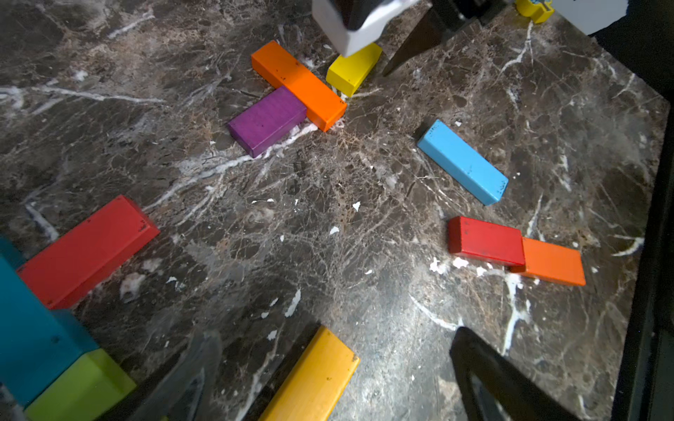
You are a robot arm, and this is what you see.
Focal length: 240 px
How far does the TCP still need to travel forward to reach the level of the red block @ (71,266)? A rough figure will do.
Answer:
42 millimetres
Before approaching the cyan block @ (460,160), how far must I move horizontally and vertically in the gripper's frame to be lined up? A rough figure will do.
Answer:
Right: 119 millimetres; up: 24 millimetres
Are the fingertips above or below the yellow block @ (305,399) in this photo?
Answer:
Above
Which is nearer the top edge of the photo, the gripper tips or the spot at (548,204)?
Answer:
The spot at (548,204)
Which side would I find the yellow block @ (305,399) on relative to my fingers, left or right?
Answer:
Left
